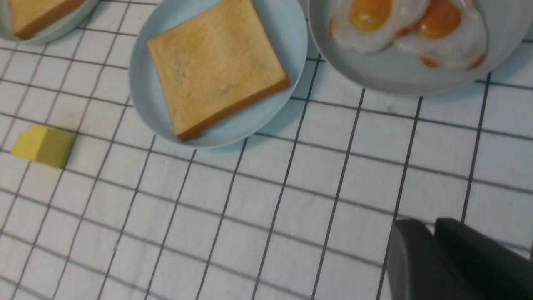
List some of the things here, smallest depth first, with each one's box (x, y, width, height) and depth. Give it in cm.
- gray plate: [309, 0, 224, 95], 31.7 cm
- fried egg: [395, 0, 92, 70], 32.7 cm
- fried egg: [330, 0, 100, 54], 35.2 cm
- toasted bread slice: [148, 0, 142, 140], 36.4 cm
- light blue plate: [129, 0, 179, 148], 38.2 cm
- yellow block: [12, 124, 63, 44], 38.8 cm
- light green plate: [0, 0, 99, 45], 46.5 cm

